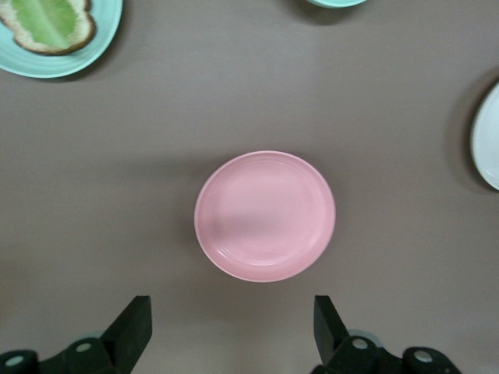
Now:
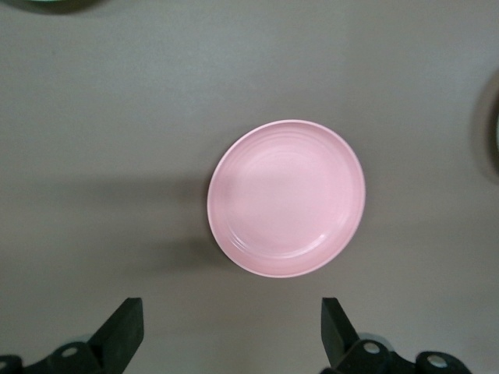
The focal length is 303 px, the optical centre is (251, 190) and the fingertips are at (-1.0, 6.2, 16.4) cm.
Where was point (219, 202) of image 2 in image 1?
[204, 218]
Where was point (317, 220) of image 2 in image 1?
[295, 232]
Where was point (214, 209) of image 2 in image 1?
[200, 223]
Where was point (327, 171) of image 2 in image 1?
[301, 191]
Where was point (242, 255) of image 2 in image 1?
[228, 262]
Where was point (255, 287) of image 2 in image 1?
[243, 289]
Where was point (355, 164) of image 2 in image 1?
[324, 185]
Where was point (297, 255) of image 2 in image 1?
[278, 263]
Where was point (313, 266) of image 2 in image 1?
[293, 272]
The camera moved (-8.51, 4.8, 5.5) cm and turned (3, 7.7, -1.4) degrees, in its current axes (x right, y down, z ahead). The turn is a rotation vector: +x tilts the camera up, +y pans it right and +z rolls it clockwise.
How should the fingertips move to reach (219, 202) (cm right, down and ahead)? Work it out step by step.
In image 1: (204, 218)
Lens distortion: small
Corrected for the turn = (204, 218) rotated by (-3, -7.7, 1.4) degrees = (160, 234)
Parallax in x = 160 − 219 = -59 px
Pixels from centre = 160 − 251 = -91 px
Depth = (focal length × move right − pixels from centre × move ahead) ÷ parallax = (303 × (-8.51) − (-91) × 5.5) ÷ (-59) = (-2578.53 − (-500.5)) ÷ (-59) = -2078.03 ÷ (-59) = 35.2 cm
Right of the camera = (x − centre x) × depth ÷ focal length = (219 − 251) × 35.2 ÷ 303 = -3.7 cm
Down from the camera = (y − centre y) × depth ÷ focal length = (202 − 190) × 35.2 ÷ 303 = 1.4 cm
Offset = (right, down, depth) − fingertips = (-3.7, 1.4, 35.2) − (-1.0, 6.2, 16.4) = (-2.7, -4.8, 18.8) cm
Would closing now pinch that exact spot? no
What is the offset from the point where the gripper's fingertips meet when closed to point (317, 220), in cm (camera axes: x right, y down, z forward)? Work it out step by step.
In image 1: (295, 232)
Lens distortion: small
Corrected for the turn = (295, 232) rotated by (-3, -7.7, 1.4) degrees = (253, 248)
Parallax in x = 253 − 317 = -64 px
Pixels from centre = 253 − 251 = 2 px
Depth = (focal length × move right − pixels from centre × move ahead) ÷ parallax = (303 × (-8.51) − 2 × 5.5) ÷ (-64) = (-2578.53 − 11) ÷ (-64) = -2589.53 ÷ (-64) = 40.5 cm
Right of the camera = (x − centre x) × depth ÷ focal length = (317 − 251) × 40.5 ÷ 303 = 8.8 cm
Down from the camera = (y − centre y) × depth ÷ focal length = (220 − 190) × 40.5 ÷ 303 = 4.0 cm
Offset = (right, down, depth) − fingertips = (8.8, 4.0, 40.5) − (-1.0, 6.2, 16.4) = (9.8, -2.2, 24.1) cm
Would closing now pinch that exact spot? no
